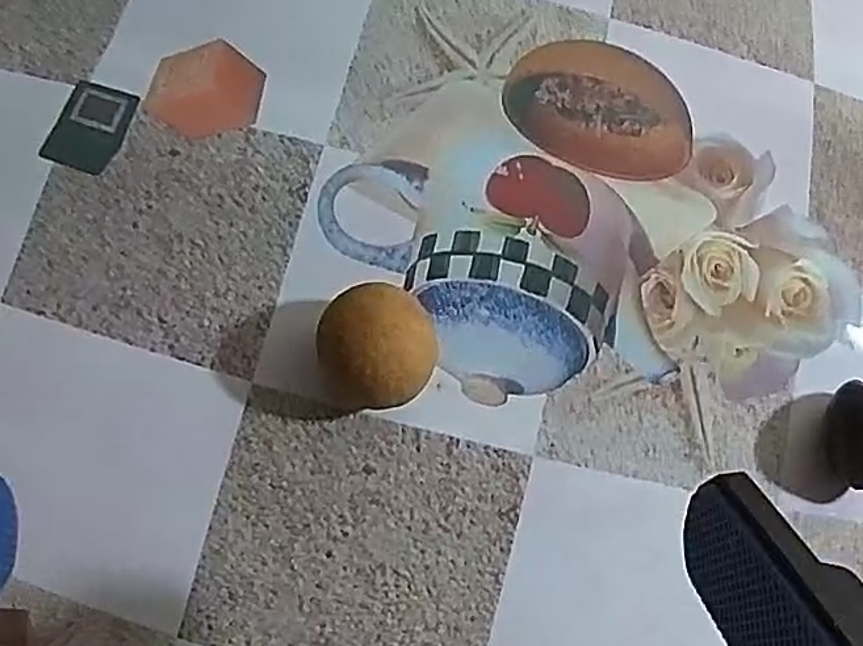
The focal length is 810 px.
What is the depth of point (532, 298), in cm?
19.0
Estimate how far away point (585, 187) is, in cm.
20.1
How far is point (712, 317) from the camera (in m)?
0.19
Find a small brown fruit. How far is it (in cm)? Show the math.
Position in the image: (377, 344)
Edge pixels: (364, 284), (388, 408)
Size in the image = √((388 - 364)² + (408 - 284)²) = 126 px
True size ≈ 2.7 cm
Distance from the camera = focal length × true size / size in the image = 810 × 2.7 / 126 = 17.4 cm
